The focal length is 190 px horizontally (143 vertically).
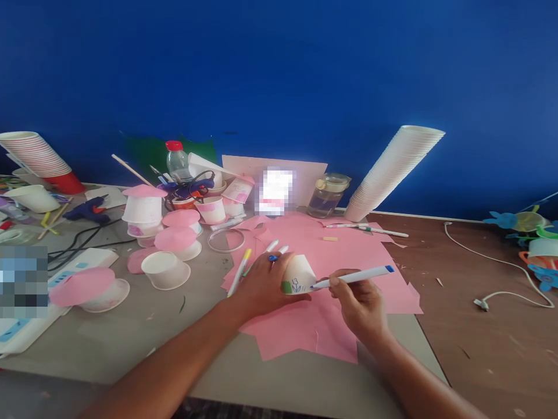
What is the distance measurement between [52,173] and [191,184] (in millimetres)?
419

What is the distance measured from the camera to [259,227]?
46.4cm

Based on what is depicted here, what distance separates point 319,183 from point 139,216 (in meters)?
0.387

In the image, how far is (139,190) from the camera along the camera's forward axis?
324 millimetres

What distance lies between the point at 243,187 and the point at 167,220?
0.197 meters

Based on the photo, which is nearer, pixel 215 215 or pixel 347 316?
pixel 347 316

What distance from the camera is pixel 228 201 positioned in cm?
45.6

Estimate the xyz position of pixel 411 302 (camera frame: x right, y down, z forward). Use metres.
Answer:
(0.241, 0.226, 0.360)

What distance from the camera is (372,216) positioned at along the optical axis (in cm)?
57.8

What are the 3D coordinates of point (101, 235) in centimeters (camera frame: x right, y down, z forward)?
(-42.0, 8.3, 40.7)

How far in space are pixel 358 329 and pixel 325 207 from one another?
333 millimetres

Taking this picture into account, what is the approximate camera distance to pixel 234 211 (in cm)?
47.9

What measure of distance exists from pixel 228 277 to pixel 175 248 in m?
0.125

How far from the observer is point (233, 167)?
46.7 centimetres

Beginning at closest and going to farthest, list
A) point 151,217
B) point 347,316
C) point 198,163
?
point 347,316
point 151,217
point 198,163

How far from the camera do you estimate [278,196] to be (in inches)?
19.00

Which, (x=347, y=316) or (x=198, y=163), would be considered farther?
(x=198, y=163)

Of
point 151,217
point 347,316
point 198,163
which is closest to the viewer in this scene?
point 347,316

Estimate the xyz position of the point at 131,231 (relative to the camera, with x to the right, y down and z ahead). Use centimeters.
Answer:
(-29.6, 5.7, 34.9)

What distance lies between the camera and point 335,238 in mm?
459

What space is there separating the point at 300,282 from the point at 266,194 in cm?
27.8

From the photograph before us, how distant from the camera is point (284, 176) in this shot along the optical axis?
18.87 inches
